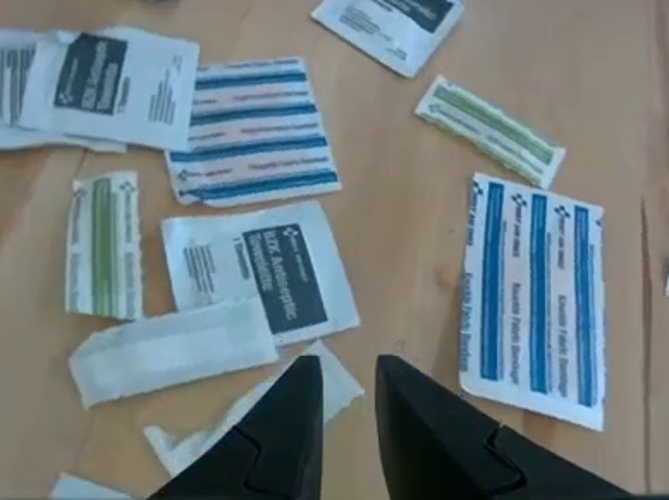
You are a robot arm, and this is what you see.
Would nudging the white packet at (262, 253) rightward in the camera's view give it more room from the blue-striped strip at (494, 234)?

No.

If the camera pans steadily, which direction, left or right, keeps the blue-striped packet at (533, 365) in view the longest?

Right.

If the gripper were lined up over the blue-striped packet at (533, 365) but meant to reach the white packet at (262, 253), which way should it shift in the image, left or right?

Left.

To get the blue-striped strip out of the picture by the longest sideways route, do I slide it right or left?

Left.

